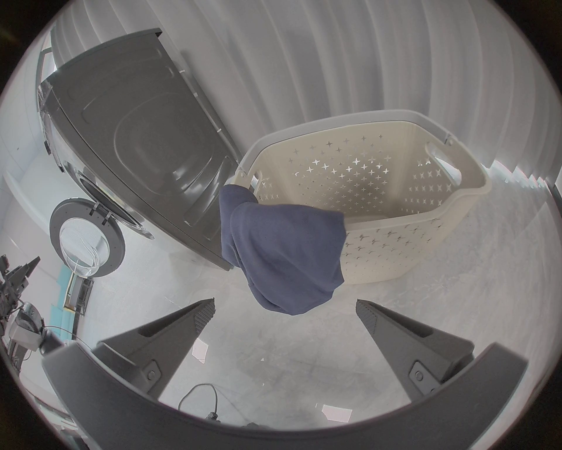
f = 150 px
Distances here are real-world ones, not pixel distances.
Euclidean the point at (295, 345)–the point at (166, 274) - 78.2 cm
depth at the point at (146, 175) - 27.8 cm
nearest pick (the point at (149, 189), the point at (295, 345)) - the point at (149, 189)
proximity winner the point at (322, 105) vs the point at (166, 274) - the point at (322, 105)
